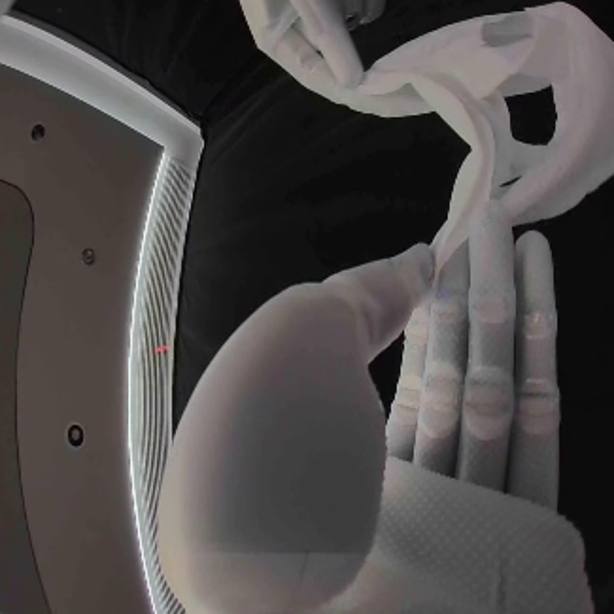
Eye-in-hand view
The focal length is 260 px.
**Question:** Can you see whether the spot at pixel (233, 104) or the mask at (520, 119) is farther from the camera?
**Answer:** the spot at pixel (233, 104)

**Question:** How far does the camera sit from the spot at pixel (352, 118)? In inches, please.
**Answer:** 27.2 in

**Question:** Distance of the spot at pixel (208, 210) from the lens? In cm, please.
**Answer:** 124.9 cm

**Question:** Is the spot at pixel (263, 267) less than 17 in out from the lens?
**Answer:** no

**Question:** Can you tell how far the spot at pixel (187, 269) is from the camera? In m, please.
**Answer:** 1.324 m

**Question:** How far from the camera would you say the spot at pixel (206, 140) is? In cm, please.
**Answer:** 145.5 cm

